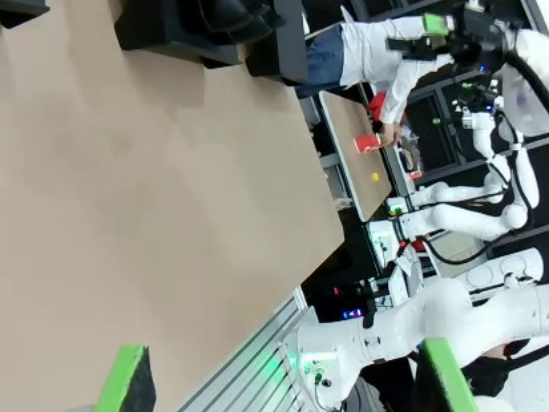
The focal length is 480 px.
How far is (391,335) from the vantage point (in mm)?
973

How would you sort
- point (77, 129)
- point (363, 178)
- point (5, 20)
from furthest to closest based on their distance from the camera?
point (363, 178)
point (77, 129)
point (5, 20)

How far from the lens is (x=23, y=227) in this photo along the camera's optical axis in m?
0.345

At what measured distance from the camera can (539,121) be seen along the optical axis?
0.688 m

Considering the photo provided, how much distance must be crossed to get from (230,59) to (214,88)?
7.4cm

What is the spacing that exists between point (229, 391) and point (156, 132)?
0.463 meters

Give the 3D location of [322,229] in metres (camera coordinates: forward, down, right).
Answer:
(1.049, 0.051, 0.104)

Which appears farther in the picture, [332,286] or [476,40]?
[332,286]

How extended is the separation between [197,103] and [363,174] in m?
1.711

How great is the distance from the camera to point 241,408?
2.593ft

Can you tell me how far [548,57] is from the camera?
64.8 centimetres

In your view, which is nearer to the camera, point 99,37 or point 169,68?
point 99,37

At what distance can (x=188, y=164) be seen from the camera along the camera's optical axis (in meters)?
0.611

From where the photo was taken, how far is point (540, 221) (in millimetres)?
3973

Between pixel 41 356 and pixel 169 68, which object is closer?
pixel 41 356

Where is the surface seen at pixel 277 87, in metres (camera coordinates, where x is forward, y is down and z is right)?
(1.065, -0.268, 0.005)

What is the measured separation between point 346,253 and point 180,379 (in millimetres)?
1695

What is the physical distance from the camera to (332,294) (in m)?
2.165

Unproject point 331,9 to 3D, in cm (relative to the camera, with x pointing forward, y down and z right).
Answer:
(469.8, -203.5, 58.2)

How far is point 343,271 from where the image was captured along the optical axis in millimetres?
2122

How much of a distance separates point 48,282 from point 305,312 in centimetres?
86.2

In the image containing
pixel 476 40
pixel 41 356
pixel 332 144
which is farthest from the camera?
pixel 332 144

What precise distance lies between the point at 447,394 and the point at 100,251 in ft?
1.203
